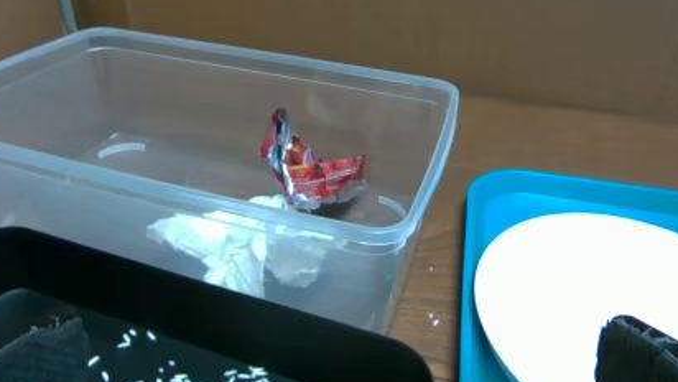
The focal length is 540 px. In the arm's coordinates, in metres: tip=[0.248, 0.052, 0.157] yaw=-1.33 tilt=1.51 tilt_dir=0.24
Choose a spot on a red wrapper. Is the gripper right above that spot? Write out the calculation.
Red wrapper: pixel (320, 181)
Going straight down, the gripper lands: below the image
Offset right in the image ≈ -0.009 m
Offset up in the image ≈ 0.223 m
Image right, in the arm's axes = (cos(yaw), sin(yaw)) = (cos(-1.33), sin(-1.33)) = (0.238, -0.971)
Image up, in the arm's axes = (-sin(yaw), cos(yaw)) = (0.971, 0.238)
Move = offset right * image right + offset up * image up = -0.009 * (0.238, -0.971) + 0.223 * (0.971, 0.238) = (0.214, 0.062) m
New position = tip + move = (0.248, 0.052) + (0.214, 0.062) = (0.462, 0.114) m
Length of the move = sqrt(0.214^2 + 0.062^2) = 0.223 m
Lined up (within 0.02 m)? 0.223 >= 0.02, so no
